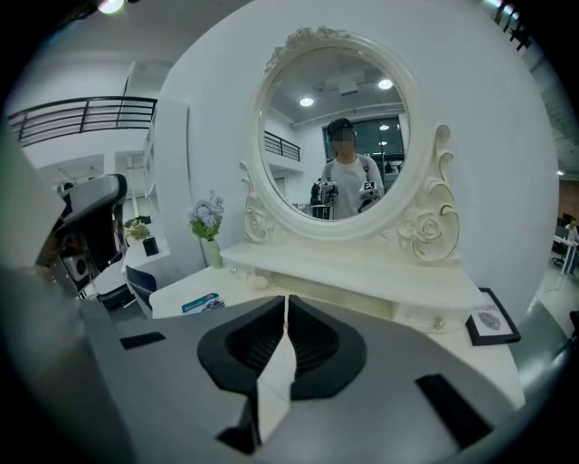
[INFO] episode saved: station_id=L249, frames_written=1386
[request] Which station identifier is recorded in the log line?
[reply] The station identifier recorded is L249.
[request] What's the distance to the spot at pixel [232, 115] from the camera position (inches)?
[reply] 18.4 inches
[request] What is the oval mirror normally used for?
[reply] Viewing one's reflection
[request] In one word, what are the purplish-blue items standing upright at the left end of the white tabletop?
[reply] Flowers
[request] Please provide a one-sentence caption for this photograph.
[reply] A gripper faces an ornate white dressing table whose mirror reflects a person in a light-coloured top.
